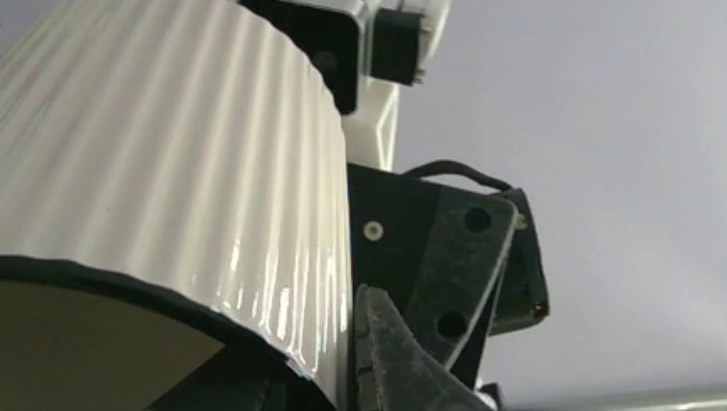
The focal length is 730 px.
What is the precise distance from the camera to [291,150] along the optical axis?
0.12 m

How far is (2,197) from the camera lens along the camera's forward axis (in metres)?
0.09

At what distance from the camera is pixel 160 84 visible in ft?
0.38

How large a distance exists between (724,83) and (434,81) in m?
0.31

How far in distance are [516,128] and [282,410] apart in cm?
74.2

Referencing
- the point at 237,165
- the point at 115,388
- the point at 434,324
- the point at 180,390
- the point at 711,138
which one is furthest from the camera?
the point at 711,138

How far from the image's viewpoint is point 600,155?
0.82 metres

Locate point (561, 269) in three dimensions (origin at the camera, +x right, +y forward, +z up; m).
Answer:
(0.238, 0.886, -0.077)

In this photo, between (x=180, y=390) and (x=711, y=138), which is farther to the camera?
(x=711, y=138)

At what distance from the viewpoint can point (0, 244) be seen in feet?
0.27

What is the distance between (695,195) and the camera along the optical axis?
2.795ft

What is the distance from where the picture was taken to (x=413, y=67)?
0.781ft

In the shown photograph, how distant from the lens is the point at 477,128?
0.80 m

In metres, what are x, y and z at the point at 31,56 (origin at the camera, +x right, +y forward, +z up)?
(-0.057, 0.120, 0.025)

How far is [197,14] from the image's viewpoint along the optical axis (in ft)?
0.45

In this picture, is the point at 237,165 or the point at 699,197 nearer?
the point at 237,165

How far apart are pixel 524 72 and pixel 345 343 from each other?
2.296 feet

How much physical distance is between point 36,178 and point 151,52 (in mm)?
38

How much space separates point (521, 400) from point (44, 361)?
35.91 inches

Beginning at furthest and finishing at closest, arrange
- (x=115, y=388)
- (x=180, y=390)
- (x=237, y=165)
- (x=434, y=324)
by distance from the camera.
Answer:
(x=434, y=324)
(x=115, y=388)
(x=237, y=165)
(x=180, y=390)

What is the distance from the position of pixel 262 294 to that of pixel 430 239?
0.12 meters

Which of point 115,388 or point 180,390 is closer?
point 180,390

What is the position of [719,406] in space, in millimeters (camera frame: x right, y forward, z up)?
(466, 966, -264)
